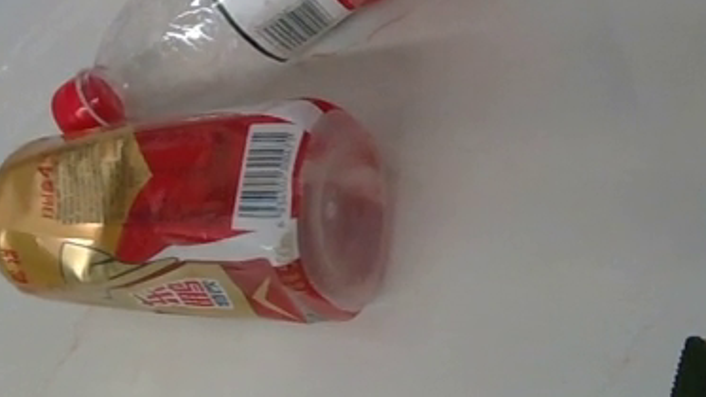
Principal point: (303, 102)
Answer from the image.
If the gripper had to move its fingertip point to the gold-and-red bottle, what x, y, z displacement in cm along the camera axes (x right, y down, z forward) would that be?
[-4.2, 0.2, 14.0]

